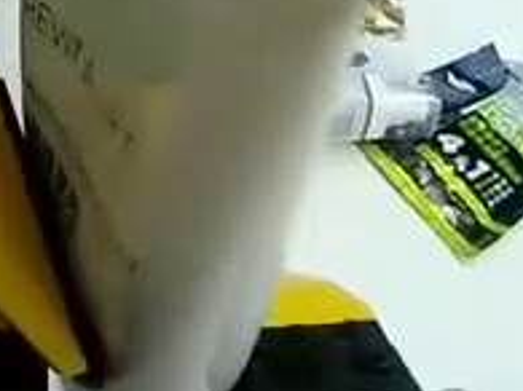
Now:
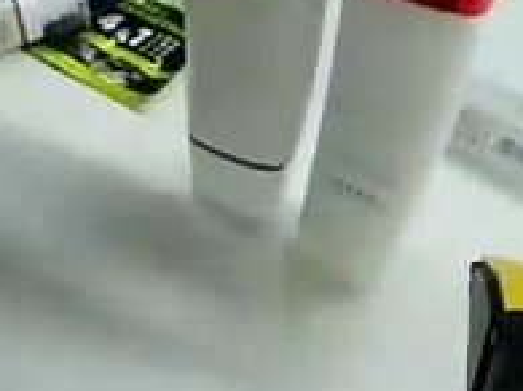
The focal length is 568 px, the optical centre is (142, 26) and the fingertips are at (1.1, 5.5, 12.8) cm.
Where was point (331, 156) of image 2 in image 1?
out of view
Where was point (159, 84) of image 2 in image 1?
[489, 237]
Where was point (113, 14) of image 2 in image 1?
[454, 134]
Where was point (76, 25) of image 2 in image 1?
[417, 135]
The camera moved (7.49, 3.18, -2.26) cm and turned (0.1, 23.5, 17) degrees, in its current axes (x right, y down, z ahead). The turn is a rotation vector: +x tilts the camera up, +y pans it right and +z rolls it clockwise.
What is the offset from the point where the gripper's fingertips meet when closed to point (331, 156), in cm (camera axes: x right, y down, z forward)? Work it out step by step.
Same point in image 1: out of view, so can't triangulate
Estimated depth ≈ 16.5 cm
Right of the camera ≈ 5.8 cm
Down from the camera ≈ 4.0 cm
Offset = (right, down, depth) - fingertips = (5.8, 4.0, 16.5) - (1.1, 5.5, 12.8) = (4.7, -1.5, 3.7) cm
Between the fingers? no
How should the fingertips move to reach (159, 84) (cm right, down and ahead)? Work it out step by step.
Same point in image 1: (489, 237)
Lens distortion: too large to triangulate
Estimated depth ≈ 28.9 cm
Right of the camera = (x - centre x) * depth / focal length = (159 - 142) * 28.9 / 568 = 0.9 cm
Down from the camera = (y - centre y) * depth / focal length = (84 - 26) * 28.9 / 568 = 3.0 cm
Offset = (right, down, depth) - fingertips = (0.9, 3.0, 28.9) - (1.1, 5.5, 12.8) = (-0.2, -2.5, 16.1) cm
Between the fingers? no
